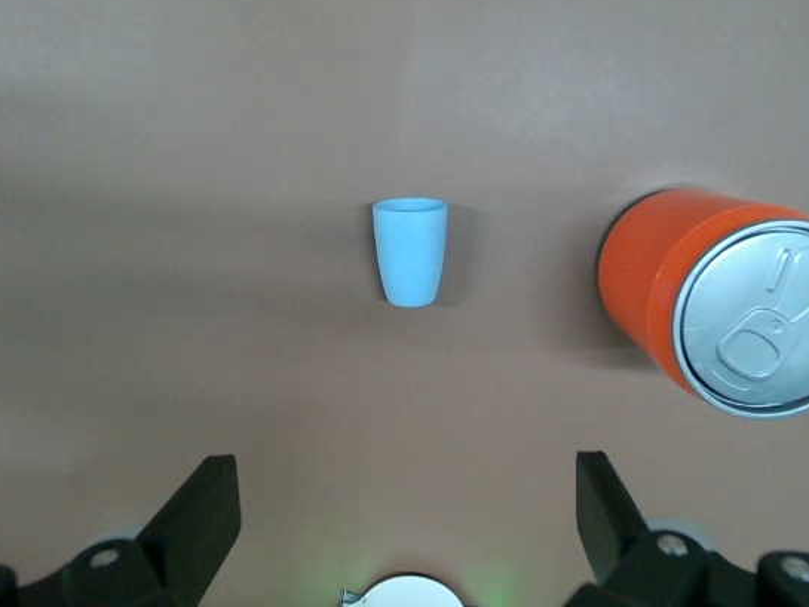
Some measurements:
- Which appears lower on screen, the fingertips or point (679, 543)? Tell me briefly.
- Point (679, 543) is lower in the 2D image.
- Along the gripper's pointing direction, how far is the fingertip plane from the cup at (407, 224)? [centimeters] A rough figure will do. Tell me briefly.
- Still 42 cm.
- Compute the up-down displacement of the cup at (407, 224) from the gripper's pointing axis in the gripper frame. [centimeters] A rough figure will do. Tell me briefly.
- Offset is 4 cm up.
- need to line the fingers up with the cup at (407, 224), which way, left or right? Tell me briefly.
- Left, that's it.
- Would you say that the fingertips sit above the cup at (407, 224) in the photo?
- No.
